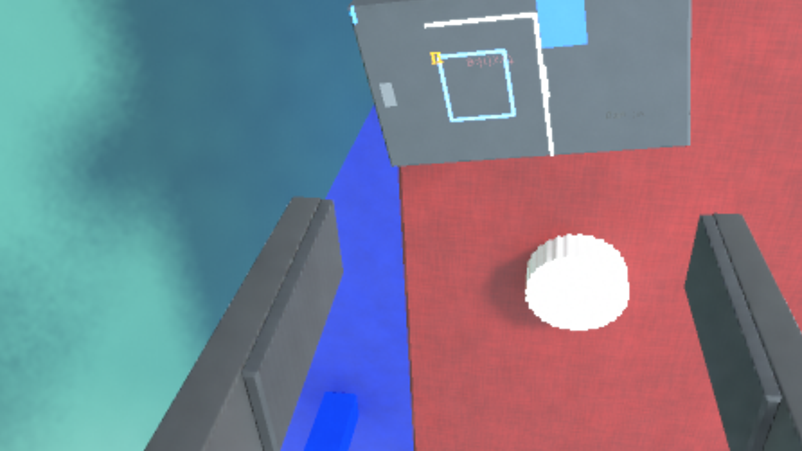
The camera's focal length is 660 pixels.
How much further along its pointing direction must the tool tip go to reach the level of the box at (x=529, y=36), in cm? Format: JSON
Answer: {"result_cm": 6.4}
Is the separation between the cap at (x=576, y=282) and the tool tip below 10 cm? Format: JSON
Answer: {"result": false}
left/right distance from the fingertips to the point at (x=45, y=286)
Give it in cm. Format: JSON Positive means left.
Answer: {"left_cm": 31.2}
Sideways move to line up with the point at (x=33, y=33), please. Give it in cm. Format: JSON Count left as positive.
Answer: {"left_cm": 30.4}
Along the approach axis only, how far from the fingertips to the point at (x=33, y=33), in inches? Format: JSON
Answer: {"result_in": 10.9}
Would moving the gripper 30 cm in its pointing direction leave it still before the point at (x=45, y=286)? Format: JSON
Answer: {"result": false}
